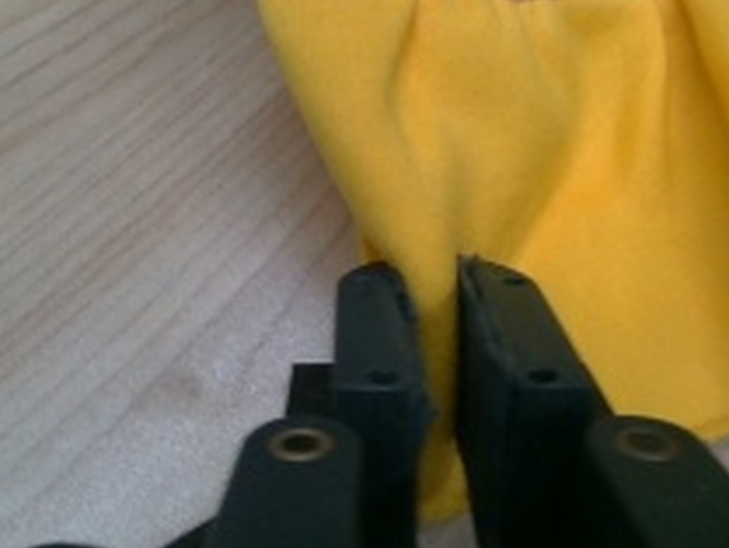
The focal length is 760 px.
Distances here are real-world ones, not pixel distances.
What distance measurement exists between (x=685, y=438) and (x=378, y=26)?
0.067 m

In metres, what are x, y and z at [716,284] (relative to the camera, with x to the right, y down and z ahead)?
(0.048, 0.001, 0.104)

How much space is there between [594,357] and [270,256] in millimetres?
52

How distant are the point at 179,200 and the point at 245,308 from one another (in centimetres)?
2.2

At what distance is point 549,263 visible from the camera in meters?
0.105

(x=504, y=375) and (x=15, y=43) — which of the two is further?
(x=15, y=43)

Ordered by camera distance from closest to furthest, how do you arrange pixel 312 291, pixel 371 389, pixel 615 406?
pixel 371 389
pixel 615 406
pixel 312 291

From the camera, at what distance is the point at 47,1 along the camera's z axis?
5.35 inches

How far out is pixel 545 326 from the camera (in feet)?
0.271

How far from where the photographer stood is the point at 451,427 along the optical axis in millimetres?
94

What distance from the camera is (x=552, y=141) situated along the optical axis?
0.108 metres

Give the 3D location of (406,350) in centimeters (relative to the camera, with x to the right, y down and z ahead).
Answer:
(0.4, 0.8, 7.9)

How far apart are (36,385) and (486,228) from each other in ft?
0.227

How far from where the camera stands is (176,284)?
0.388ft

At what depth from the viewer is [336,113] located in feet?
0.326

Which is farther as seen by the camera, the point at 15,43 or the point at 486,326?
the point at 15,43

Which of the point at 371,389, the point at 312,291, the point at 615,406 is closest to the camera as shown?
the point at 371,389

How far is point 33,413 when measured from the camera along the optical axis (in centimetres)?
10.9

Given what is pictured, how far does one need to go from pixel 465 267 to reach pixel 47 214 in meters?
0.069

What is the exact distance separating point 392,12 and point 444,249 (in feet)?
0.119

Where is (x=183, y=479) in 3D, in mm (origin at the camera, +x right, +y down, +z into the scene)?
(-26, 29, 107)

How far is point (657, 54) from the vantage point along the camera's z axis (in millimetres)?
114

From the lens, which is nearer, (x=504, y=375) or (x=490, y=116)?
(x=504, y=375)
